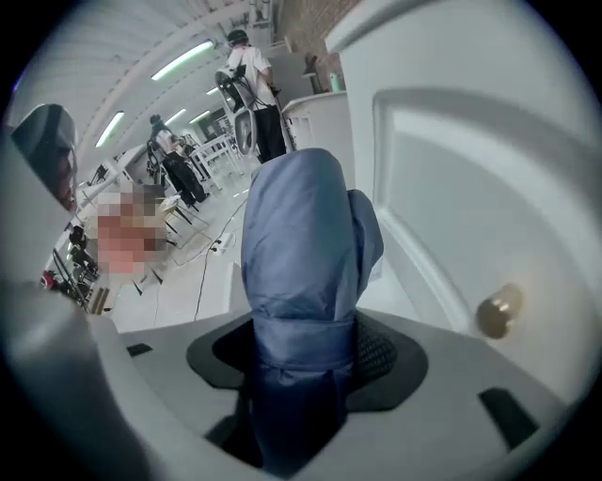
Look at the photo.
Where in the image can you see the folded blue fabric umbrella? (x=305, y=254)
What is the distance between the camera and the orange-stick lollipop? No orange-stick lollipop visible
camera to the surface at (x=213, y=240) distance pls 1.33 m
